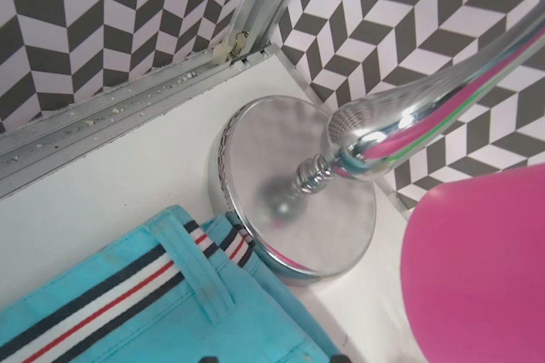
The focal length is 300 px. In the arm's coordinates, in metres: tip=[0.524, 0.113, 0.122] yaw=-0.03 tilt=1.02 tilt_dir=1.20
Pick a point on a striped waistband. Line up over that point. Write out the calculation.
Striped waistband: at (84, 300)
Going straight down, the gripper lands at: (168, 351)
Error right in the image ≈ -0.049 m
Error up in the image ≈ 0.025 m
Image right, in the arm's axes = (cos(yaw), sin(yaw)) = (cos(-0.03), sin(-0.03)) = (1.000, -0.030)
Image up, in the arm's axes = (-sin(yaw), cos(yaw)) = (0.030, 1.000)
Move = error right × image right + error up × image up = -0.049 × (1.000, -0.030) + 0.025 × (0.030, 1.000) = (-0.048, 0.026) m
Target = tip + move = (0.524, 0.113) + (-0.048, 0.026) = (0.476, 0.139) m
Length of the move = √((-0.048)² + 0.026²) = 0.055 m
Lined up already (within 0.02 m)? 0.055 ≥ 0.02, so no
